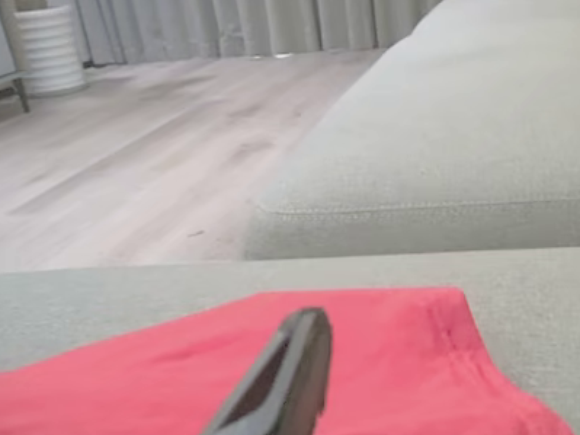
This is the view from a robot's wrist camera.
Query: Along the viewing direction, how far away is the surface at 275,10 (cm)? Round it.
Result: 396 centimeters.
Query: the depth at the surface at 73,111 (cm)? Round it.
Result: 321 centimeters.
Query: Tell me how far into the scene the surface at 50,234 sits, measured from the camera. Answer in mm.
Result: 1790 millimeters.
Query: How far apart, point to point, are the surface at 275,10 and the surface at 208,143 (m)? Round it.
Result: 1.80 meters.
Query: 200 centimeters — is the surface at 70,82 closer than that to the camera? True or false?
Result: False.
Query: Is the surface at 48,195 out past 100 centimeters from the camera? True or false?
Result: True.
